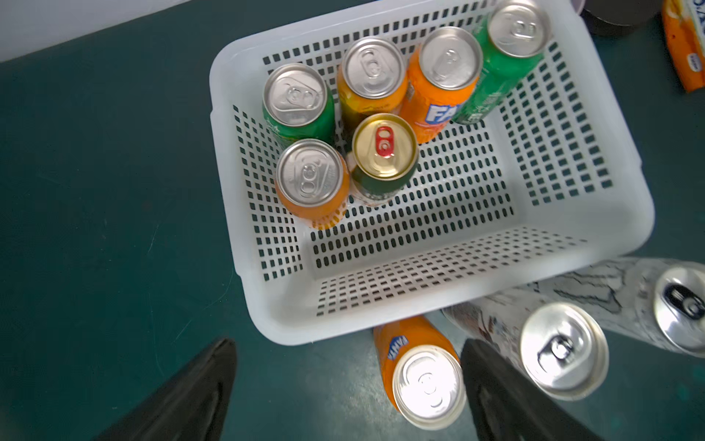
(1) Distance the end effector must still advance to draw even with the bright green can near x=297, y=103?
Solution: 0.161 meters
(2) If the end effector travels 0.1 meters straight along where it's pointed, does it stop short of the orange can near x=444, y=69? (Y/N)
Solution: Y
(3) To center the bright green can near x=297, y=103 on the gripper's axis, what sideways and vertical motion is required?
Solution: Left 0.043 meters, up 0.072 meters
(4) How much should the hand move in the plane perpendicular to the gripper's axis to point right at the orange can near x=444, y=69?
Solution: Right 0.080 meters, up 0.095 meters
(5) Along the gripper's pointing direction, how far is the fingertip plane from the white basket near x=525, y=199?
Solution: 0.206 meters
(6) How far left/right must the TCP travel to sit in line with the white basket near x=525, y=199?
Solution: Right 0.210 meters
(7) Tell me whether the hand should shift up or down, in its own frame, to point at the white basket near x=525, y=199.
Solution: Down
